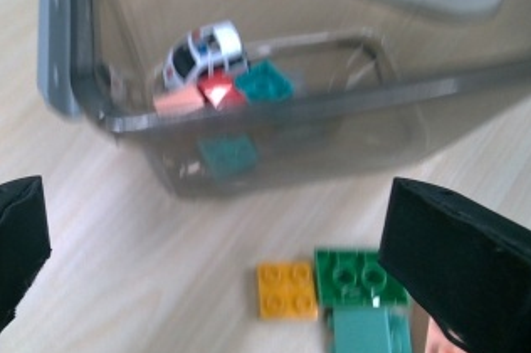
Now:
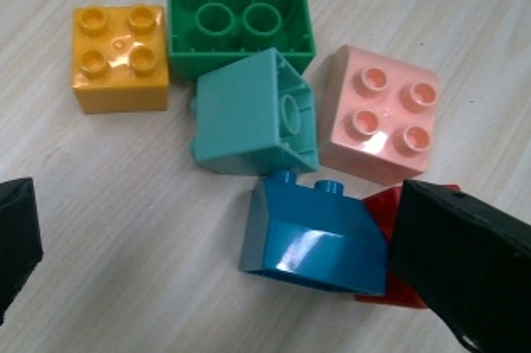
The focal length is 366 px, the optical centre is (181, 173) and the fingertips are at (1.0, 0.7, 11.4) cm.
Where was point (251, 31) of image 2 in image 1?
[367, 282]
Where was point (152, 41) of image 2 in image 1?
[307, 290]
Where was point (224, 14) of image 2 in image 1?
[350, 273]
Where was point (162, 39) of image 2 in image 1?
[313, 288]
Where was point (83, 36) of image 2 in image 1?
[266, 284]
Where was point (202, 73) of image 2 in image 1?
[336, 309]
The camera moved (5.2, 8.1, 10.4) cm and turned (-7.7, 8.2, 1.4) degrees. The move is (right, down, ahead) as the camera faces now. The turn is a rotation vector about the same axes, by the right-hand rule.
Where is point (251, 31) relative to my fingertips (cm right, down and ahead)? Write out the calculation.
Match in image 1: (367, 282)
Lens distortion: small
Without the rotation = (367, 282) rotated by (7.7, -8.2, -1.4) degrees = (303, 222)
Parallax in y = 222 − 31 = 191 px
Pixels from centre = 222 − 173 = 49 px
Depth = (focal length × move down − pixels from centre × move ahead) ÷ parallax = (366 × 8.1 − 49 × 10.4) ÷ 191 = (2964.6 − 509.6) ÷ 191 = 2455 ÷ 191 = 12.9 cm
Right of the camera = (x − centre x) × depth ÷ focal length = (251 − 181) × 12.9 ÷ 366 = 2.5 cm
Down from the camera = (y − centre y) × depth ÷ focal length = (31 − 173) × 12.9 ÷ 366 = -5.0 cm
From the fingertips = (right, down, depth) − fingertips = (2.5, -5.0, 12.9) − (1.0, 0.7, 11.4) = (1.5, -5.7, 1.5) cm
Would closing now pinch that exact spot? no
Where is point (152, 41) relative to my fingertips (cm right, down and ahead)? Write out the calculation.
Match in image 1: (307, 290)
Lens distortion: small
Without the rotation = (307, 290) rotated by (7.7, -8.2, -1.4) degrees = (250, 232)
Parallax in y = 232 − 41 = 191 px
Pixels from centre = 232 − 173 = 59 px
Depth = (focal length × move down − pixels from centre × move ahead) ÷ parallax = (366 × 8.1 − 59 × 10.4) ÷ 191 = (2964.6 − 613.6) ÷ 191 = 2351 ÷ 191 = 12.3 cm
Right of the camera = (x − centre x) × depth ÷ focal length = (152 − 181) × 12.3 ÷ 366 = -1.0 cm
Down from the camera = (y − centre y) × depth ÷ focal length = (41 − 173) × 12.3 ÷ 366 = -4.4 cm
From the fingertips = (right, down, depth) − fingertips = (-1.0, -4.4, 12.3) − (1.0, 0.7, 11.4) = (-2.0, -5.1, 0.9) cm
Would closing now pinch that exact spot? no
